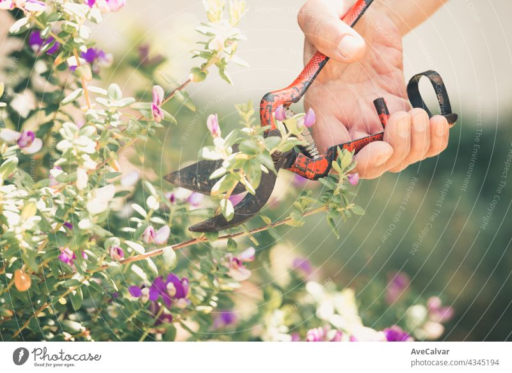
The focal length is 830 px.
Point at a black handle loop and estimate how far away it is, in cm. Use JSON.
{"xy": [439, 93], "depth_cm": 59.9}
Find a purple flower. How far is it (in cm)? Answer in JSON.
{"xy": [163, 290], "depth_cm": 59.9}
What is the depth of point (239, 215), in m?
0.534
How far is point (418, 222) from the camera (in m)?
0.769
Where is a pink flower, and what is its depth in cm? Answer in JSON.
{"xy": [157, 103], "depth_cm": 52.1}
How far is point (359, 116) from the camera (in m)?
0.658
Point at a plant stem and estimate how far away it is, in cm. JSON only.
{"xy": [203, 240], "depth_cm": 53.6}
